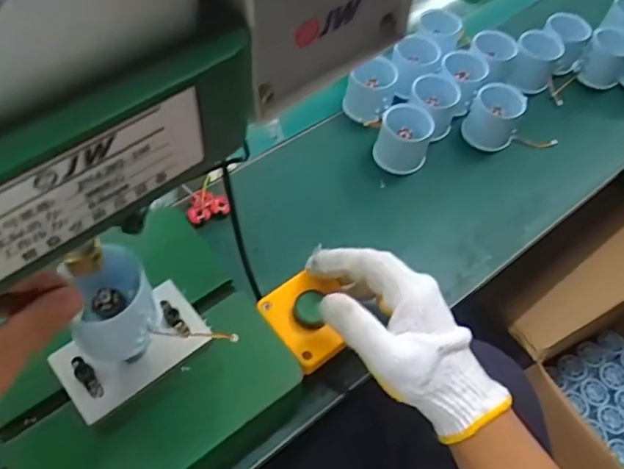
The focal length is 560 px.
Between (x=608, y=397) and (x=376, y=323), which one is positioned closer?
(x=376, y=323)

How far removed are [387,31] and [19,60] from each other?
143 mm

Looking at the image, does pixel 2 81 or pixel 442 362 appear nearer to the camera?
pixel 2 81

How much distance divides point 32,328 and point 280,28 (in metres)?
0.192

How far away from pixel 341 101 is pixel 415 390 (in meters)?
0.367

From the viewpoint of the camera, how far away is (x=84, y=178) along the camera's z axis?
0.157m

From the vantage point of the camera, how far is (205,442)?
0.393 meters

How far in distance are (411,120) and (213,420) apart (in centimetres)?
36.2

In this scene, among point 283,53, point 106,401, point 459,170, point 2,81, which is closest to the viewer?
point 2,81

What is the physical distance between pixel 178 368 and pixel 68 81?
0.287 m

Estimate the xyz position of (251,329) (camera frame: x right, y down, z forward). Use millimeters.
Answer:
(-46, 72, 426)

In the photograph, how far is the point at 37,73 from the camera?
0.149 meters

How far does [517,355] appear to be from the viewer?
0.840m

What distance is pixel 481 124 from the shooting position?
2.015 ft

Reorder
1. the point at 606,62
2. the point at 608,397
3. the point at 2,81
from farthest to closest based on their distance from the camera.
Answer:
the point at 608,397 > the point at 606,62 > the point at 2,81

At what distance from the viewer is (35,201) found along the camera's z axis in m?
0.150

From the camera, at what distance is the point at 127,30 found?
161 mm

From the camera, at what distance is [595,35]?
68.3cm

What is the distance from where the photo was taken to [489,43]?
2.158 feet

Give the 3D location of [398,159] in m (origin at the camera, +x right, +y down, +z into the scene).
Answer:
(0.091, -0.079, 0.593)

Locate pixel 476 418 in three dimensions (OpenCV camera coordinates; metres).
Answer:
(0.117, 0.131, 0.400)

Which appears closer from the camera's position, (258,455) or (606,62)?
(258,455)
